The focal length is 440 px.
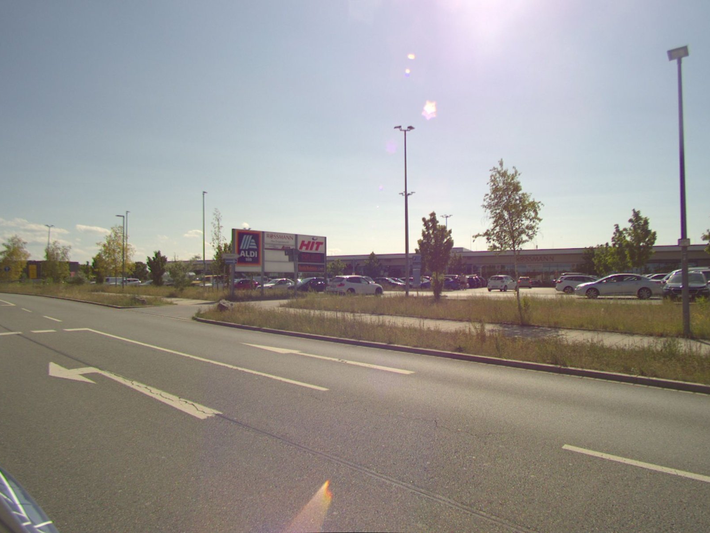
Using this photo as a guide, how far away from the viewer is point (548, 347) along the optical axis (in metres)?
9.96

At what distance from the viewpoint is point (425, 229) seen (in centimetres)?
2548

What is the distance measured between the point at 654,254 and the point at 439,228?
1717cm

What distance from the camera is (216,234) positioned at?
108 ft

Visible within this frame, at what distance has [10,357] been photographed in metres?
8.16

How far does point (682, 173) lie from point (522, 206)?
4.91m

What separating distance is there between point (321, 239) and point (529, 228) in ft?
68.5

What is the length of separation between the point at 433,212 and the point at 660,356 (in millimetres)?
17434

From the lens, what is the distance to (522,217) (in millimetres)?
16335

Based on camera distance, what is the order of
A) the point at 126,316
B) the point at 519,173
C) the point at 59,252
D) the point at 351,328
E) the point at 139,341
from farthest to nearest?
the point at 59,252 > the point at 126,316 > the point at 519,173 > the point at 351,328 > the point at 139,341

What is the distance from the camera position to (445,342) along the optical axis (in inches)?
446

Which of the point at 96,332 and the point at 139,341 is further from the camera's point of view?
the point at 96,332

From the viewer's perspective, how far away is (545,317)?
14075 millimetres

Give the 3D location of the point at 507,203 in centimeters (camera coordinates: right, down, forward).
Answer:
(542, -218, 1567)

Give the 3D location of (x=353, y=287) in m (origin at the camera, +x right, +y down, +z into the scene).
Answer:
(-0.09, 1.37, 29.35)

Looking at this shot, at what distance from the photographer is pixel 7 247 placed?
225 feet

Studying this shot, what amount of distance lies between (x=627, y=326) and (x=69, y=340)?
560 inches

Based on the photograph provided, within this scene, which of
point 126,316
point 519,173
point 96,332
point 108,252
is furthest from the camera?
point 108,252

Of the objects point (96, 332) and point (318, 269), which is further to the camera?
point (318, 269)

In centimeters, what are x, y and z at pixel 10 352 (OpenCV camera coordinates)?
(-689, 166, 892)

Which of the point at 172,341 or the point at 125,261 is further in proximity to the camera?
the point at 125,261

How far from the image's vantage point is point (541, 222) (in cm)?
1625

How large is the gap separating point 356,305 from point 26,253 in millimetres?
72110
